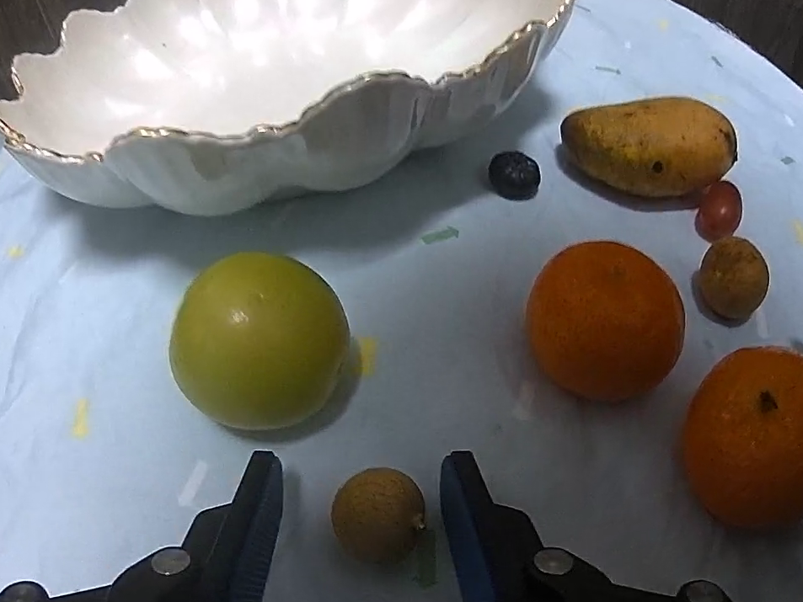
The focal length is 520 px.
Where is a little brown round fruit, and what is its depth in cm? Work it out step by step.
Pixel: (376, 514)
Endpoints: (330, 516), (425, 516)
Size in the image = 425 - 330 = 95 px
True size ≈ 2.1 cm
Depth = focal length × true size / size in the image = 520 × 2.1 / 95 = 11.5 cm
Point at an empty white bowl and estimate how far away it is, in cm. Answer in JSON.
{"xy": [284, 39], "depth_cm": 29.4}
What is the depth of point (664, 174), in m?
0.161
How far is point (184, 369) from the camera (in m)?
0.120
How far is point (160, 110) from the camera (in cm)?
26.0
